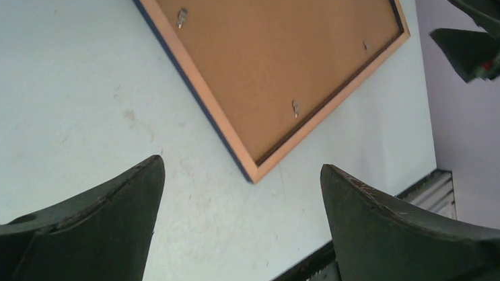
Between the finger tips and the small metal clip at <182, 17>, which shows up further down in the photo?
The finger tips

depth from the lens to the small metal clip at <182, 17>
0.327 m

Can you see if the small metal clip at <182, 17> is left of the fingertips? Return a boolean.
True

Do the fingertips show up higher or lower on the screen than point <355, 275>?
Higher

